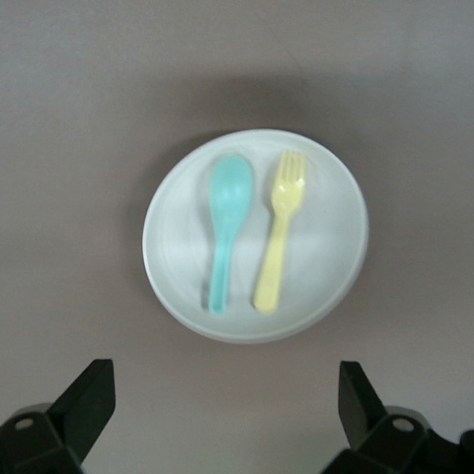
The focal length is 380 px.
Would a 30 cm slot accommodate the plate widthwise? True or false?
True
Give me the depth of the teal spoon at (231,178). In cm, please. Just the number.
31.9
